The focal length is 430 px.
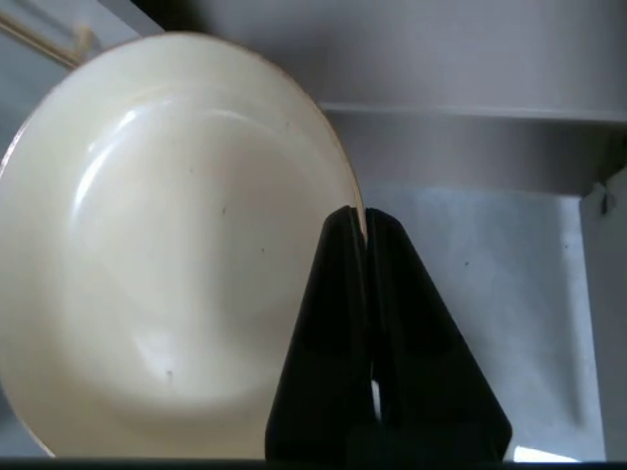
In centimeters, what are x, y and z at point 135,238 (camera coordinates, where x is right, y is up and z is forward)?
(-7.2, -0.1, 17.5)

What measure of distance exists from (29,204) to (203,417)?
10.8cm

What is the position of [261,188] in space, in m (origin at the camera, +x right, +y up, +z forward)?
(-0.019, 0.017, 0.158)

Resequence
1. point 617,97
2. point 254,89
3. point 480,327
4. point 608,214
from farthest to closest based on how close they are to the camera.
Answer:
point 480,327 > point 608,214 > point 617,97 > point 254,89

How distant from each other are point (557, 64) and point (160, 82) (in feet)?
1.061

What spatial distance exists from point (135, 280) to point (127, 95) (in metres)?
0.072

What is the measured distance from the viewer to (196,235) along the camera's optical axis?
16.7 centimetres

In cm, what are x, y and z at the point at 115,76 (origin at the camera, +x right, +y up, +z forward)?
(-7.3, 5.9, 16.0)

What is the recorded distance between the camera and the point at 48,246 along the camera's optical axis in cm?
17.6

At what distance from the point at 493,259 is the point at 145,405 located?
64.1 centimetres

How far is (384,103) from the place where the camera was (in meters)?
0.388

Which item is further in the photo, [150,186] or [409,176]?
[409,176]

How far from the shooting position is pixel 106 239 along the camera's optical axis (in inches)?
6.99

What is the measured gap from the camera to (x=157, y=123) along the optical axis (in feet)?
0.553

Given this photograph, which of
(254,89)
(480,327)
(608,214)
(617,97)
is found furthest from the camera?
(480,327)

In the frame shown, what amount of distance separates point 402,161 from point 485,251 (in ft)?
0.707

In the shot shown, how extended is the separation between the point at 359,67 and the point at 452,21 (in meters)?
0.090

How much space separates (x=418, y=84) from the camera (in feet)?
1.243

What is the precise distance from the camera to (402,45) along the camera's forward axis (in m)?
0.387

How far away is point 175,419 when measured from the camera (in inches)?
6.46

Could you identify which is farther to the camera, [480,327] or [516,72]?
[480,327]

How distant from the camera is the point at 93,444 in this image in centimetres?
15.3
